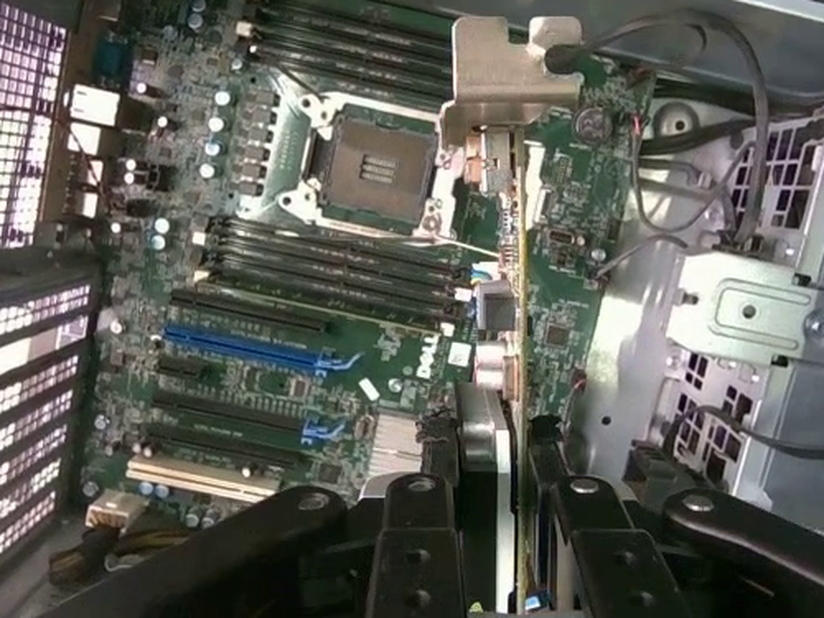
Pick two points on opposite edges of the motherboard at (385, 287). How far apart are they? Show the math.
Physical size ≈ 28.5 cm
Edges: (108, 217), (590, 339)
Size in pixels = sqrt((590 - 108)^2 + (339 - 217)^2) = 497 px
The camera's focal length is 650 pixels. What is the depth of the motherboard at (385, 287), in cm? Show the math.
Depth = focal length * physical size / size in pixels = 650 * 28.5 / 497 = 37.3 cm
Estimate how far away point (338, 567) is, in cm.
9.6
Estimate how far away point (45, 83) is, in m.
0.314
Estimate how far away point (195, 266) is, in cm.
36.9
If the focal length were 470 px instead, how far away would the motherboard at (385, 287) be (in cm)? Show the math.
Depth = focal length * physical size / size in pixels = 470 * 28.5 / 497 = 27.0 cm
